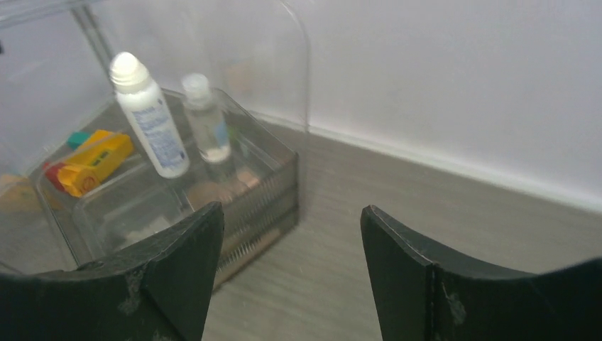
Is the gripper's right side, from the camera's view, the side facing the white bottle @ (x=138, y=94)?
No.

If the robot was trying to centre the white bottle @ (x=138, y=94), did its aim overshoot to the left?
No.

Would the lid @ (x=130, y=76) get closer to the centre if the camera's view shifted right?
No.

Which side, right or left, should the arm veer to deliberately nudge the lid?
Left.

